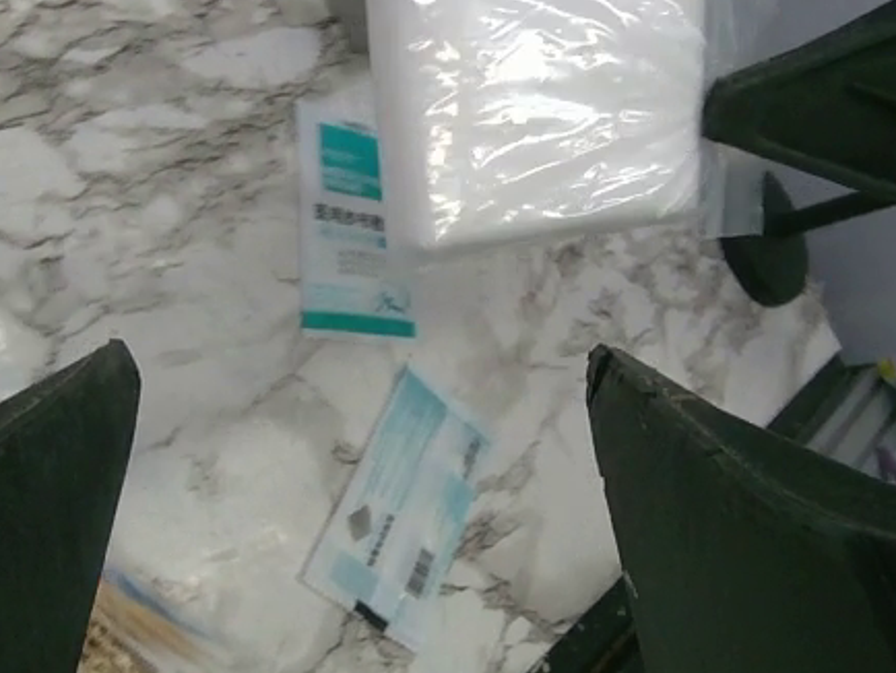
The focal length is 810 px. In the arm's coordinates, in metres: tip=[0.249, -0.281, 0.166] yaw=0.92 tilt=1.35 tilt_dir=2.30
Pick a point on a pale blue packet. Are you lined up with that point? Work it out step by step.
Pale blue packet: at (382, 556)
Going straight down, the gripper lands at: (74, 469)
Gap right in the picture ≈ 0.123 m
Gap up in the picture ≈ -0.022 m
Picture right, in the arm's axes = (cos(yaw), sin(yaw)) = (cos(0.92), sin(0.92)) = (0.606, 0.796)
Picture up, in the arm's axes = (-sin(yaw), cos(yaw)) = (-0.796, 0.606)
Move = gap right * picture right + gap up * picture up = 0.123 * (0.606, 0.796) + (-0.022) * (-0.796, 0.606) = (0.092, 0.085) m
Target = tip + move = (0.249, -0.281) + (0.092, 0.085) = (0.341, -0.196) m
Distance to move = sqrt(0.092^2 + 0.085^2) = 0.125 m
Lined up (within 0.02 m)? 0.125 >= 0.02, so no
